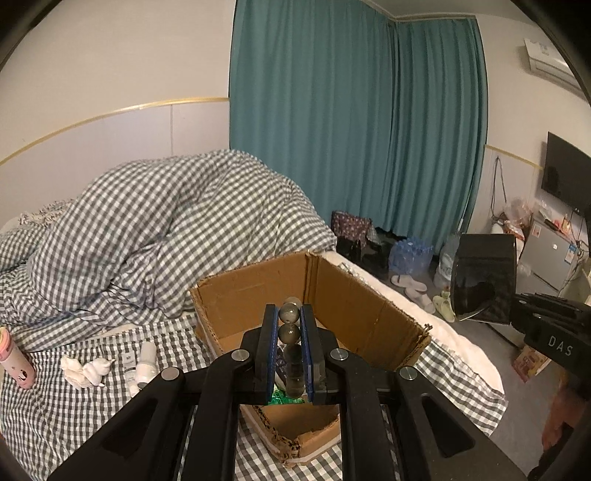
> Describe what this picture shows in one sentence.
A black gripper is held over a bed with checked bedding, where an open box sits among a few small items, in a room with a curtain, a wall-mounted air conditioner and a dark screen.
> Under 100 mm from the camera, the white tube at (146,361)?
No.
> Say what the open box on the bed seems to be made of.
Brown cardboard
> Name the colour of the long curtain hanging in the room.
Teal, or blue-green
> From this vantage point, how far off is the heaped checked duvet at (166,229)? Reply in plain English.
It's about 432 mm away.
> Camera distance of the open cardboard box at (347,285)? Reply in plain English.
It's about 358 mm away.
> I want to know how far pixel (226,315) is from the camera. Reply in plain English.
That's 389 mm.
